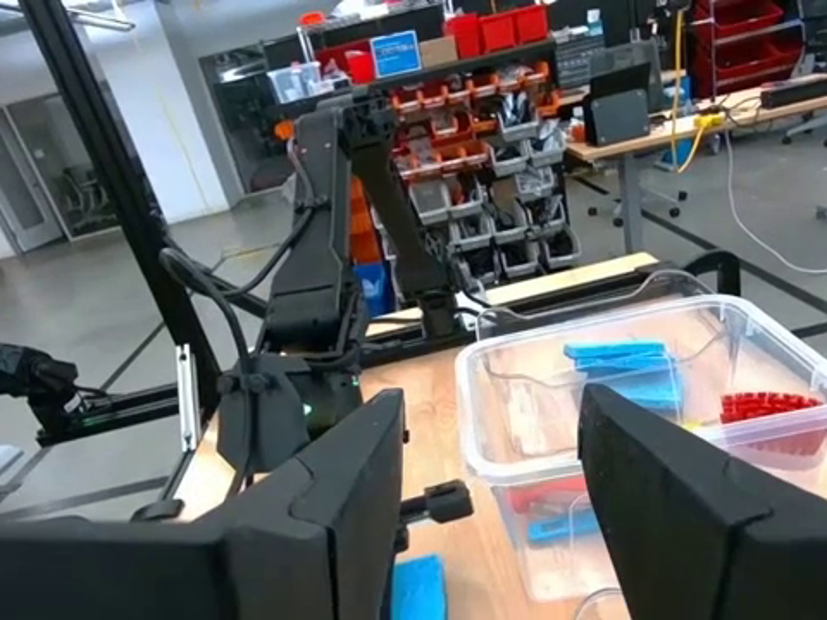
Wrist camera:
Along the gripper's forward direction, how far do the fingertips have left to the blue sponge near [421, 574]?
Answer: Approximately 248mm.
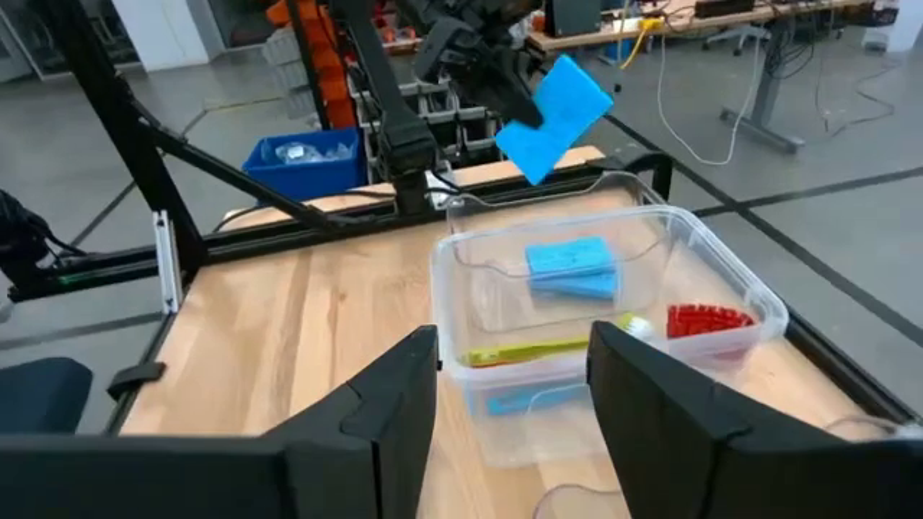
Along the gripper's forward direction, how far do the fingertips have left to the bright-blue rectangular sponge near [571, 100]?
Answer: Approximately 349mm.
